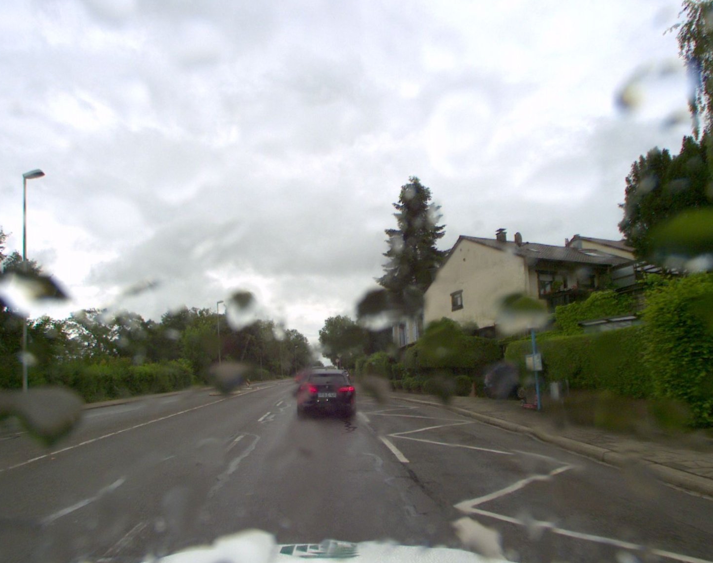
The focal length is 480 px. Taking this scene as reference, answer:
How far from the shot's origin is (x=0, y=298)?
61.2ft

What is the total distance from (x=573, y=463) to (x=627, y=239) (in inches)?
838

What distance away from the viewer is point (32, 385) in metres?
20.4

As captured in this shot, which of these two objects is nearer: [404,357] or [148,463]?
[148,463]

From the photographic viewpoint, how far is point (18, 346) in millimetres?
23060

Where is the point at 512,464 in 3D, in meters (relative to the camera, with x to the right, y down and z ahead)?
(2.32, 2.74, 7.10)

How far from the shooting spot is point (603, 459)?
25.2 feet

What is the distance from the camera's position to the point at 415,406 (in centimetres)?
1805

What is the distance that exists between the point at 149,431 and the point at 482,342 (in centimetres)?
1800

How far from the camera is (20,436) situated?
10.9 meters

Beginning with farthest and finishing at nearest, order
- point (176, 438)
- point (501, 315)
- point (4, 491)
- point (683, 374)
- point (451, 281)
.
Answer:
point (451, 281) > point (501, 315) > point (176, 438) > point (683, 374) > point (4, 491)

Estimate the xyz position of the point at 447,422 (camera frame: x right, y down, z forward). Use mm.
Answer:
(2372, 3730, 12507)

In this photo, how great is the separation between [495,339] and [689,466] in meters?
18.8

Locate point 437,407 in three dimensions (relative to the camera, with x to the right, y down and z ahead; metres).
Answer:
(2.88, 4.60, 17.23)

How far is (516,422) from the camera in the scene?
11468 millimetres

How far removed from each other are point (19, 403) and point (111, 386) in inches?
381

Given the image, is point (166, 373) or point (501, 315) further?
point (166, 373)

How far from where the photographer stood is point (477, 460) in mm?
7475

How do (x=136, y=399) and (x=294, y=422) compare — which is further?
(x=136, y=399)

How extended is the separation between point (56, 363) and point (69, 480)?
23.1 metres

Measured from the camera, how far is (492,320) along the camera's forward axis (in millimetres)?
28966

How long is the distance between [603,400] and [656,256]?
15.3 metres

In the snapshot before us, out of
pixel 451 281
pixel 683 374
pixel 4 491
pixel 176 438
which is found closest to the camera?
pixel 4 491
